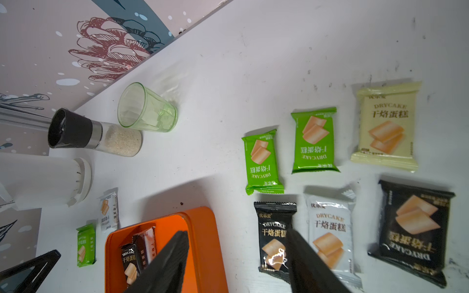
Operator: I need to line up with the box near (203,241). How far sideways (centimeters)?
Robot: Left: 4.2 cm
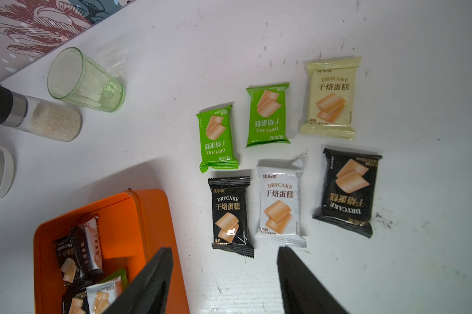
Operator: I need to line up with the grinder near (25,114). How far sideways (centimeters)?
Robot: Left: 29.9 cm
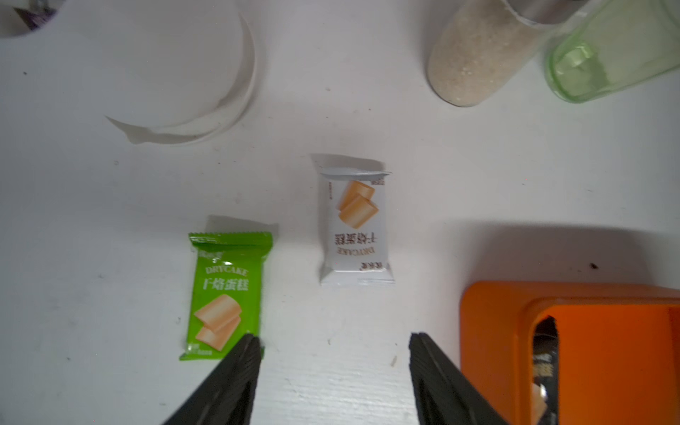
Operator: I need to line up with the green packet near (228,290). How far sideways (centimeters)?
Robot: Left: 7.2 cm
